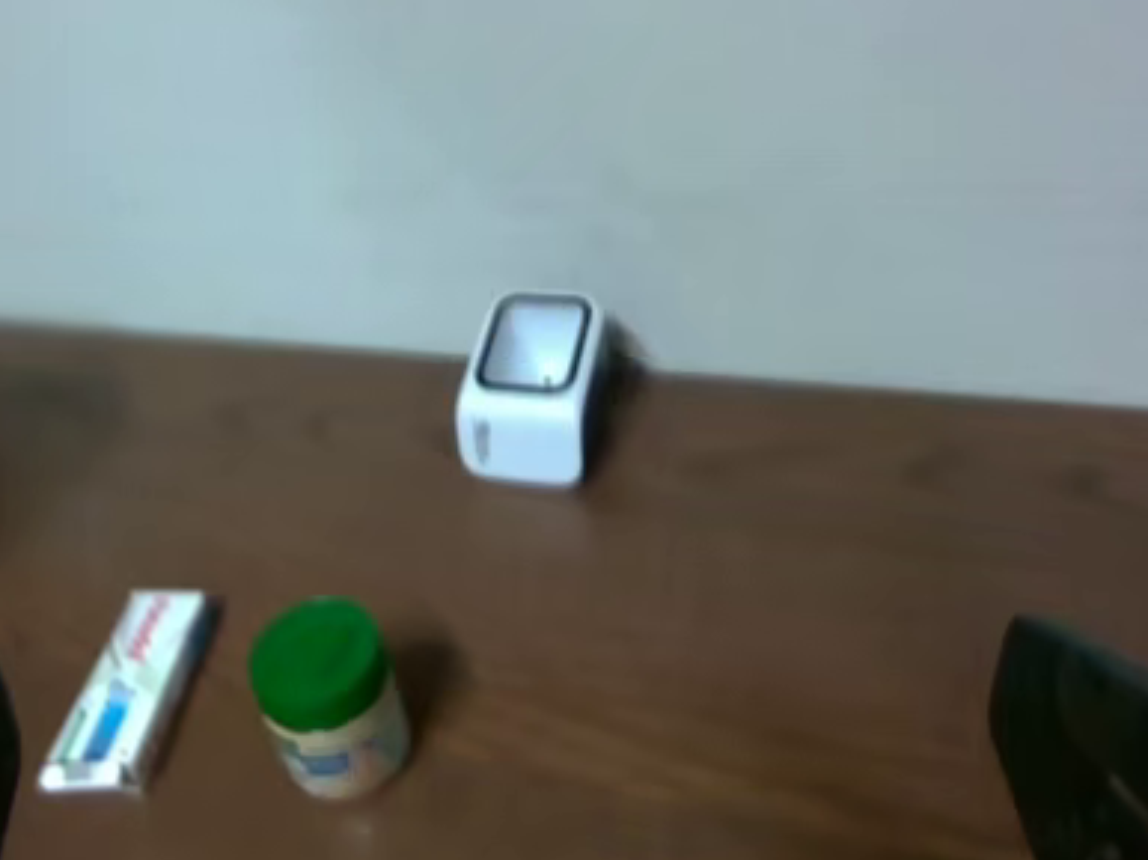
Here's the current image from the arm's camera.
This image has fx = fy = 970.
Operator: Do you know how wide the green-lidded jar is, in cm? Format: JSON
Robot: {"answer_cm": 6.2}
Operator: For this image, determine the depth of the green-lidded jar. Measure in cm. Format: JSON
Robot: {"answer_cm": 46.2}
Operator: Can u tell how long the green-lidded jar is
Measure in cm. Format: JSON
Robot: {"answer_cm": 9.8}
